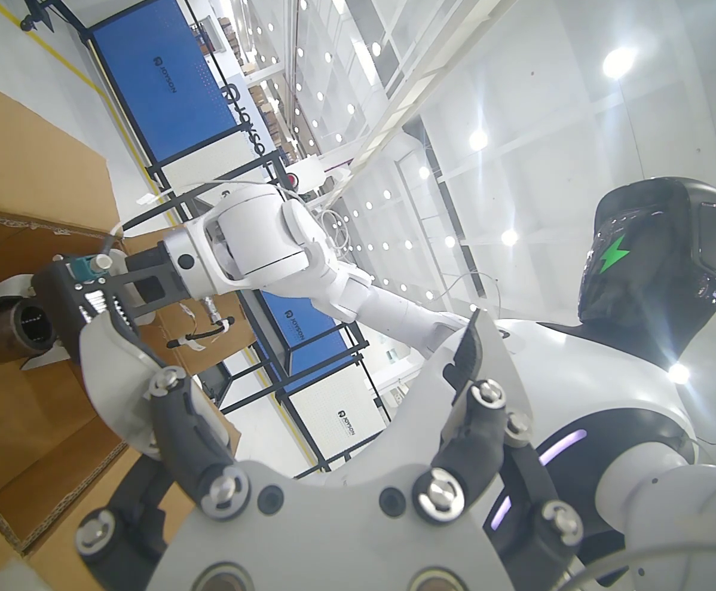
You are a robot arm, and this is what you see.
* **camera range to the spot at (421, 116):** 4.75m.
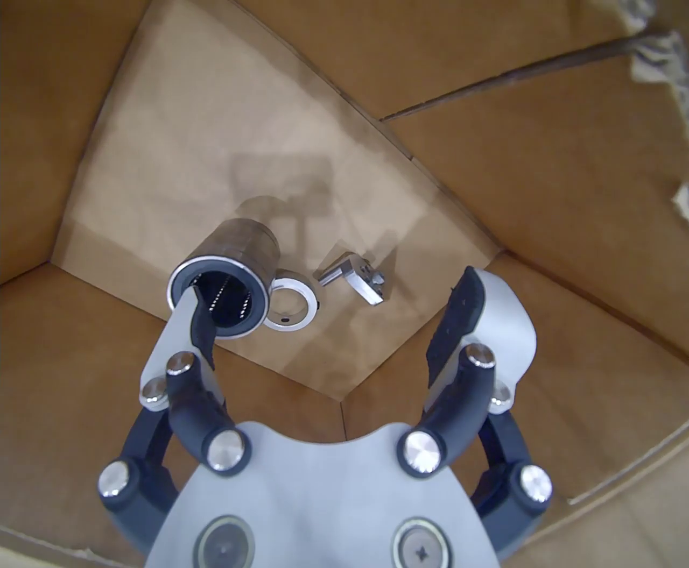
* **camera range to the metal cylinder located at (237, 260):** 0.12m.
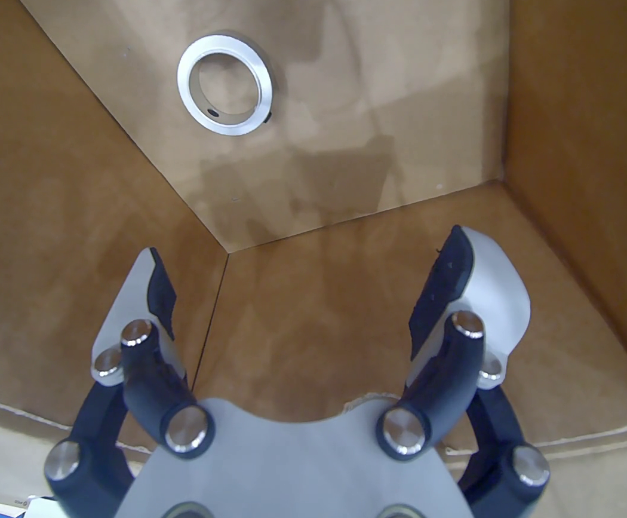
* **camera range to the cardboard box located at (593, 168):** 0.11m.
